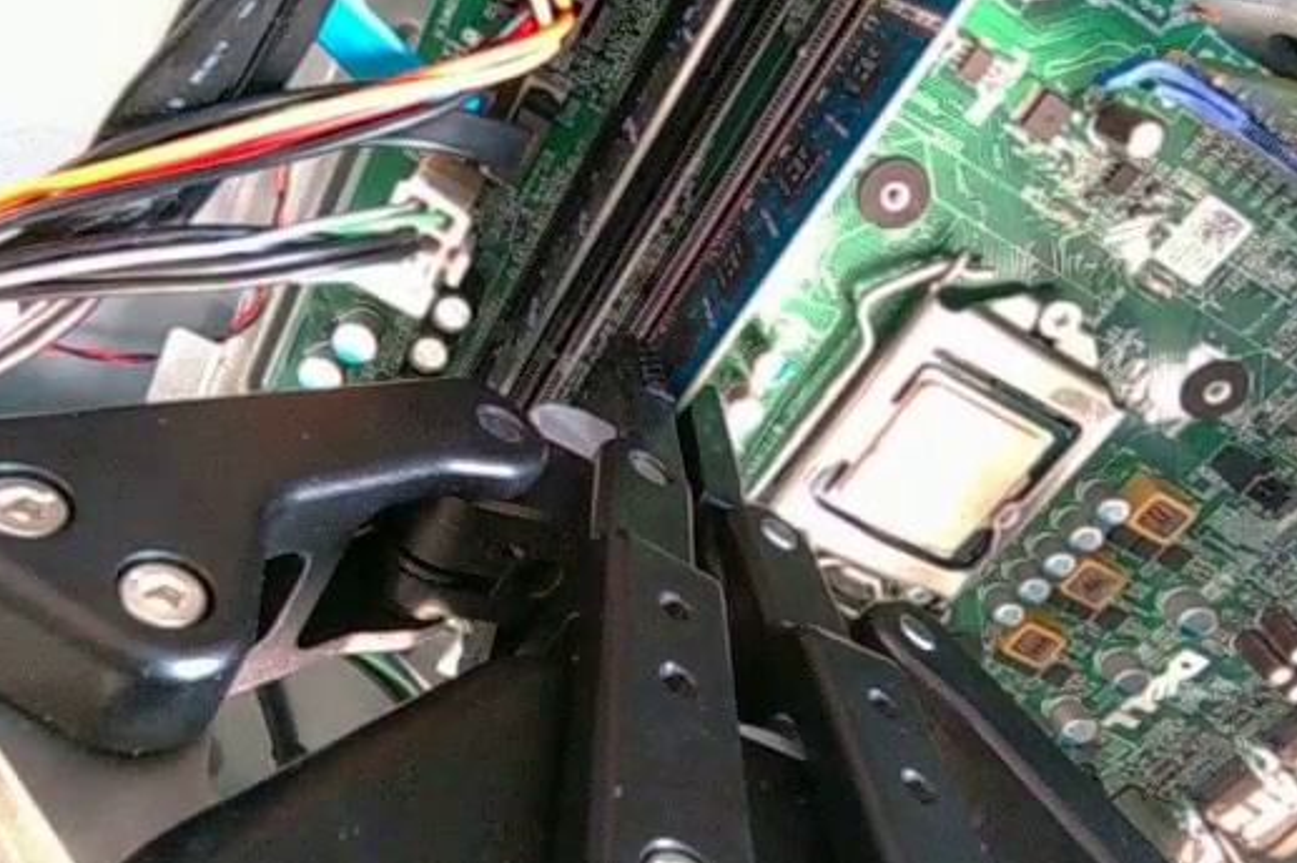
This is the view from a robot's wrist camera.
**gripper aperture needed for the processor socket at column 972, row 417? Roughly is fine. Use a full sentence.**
The estimated width of the processor socket at column 972, row 417 is 0.06 m.

